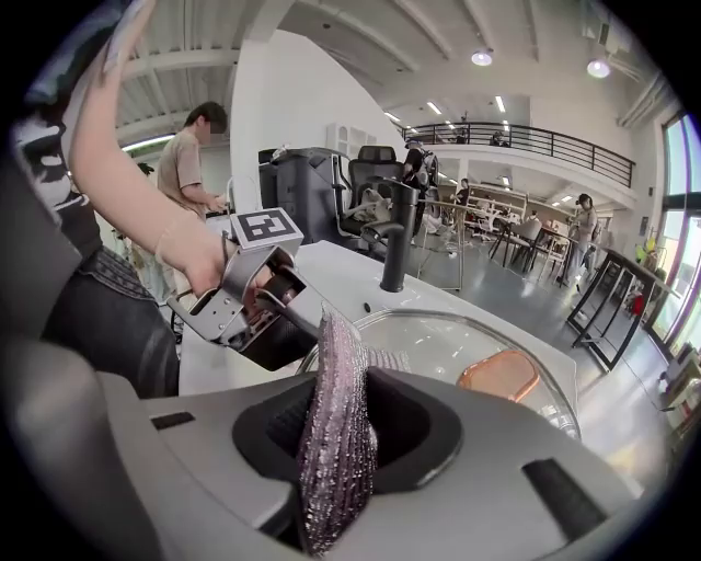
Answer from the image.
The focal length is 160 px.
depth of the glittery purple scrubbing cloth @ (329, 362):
90 mm
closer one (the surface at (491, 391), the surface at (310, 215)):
The surface at (491, 391)
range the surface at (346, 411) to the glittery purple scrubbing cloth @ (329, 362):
30 mm
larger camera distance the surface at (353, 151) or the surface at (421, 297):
The surface at (353, 151)
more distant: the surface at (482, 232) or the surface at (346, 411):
The surface at (482, 232)
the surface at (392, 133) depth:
2763 mm
